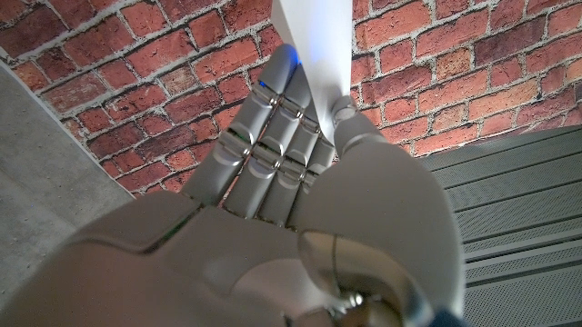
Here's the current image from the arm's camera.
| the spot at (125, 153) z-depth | 0.67 meters |
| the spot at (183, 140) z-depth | 0.66 meters |
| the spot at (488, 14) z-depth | 0.50 meters |
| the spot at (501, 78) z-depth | 0.55 meters |
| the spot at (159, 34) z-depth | 0.51 meters |
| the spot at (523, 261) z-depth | 1.01 meters |
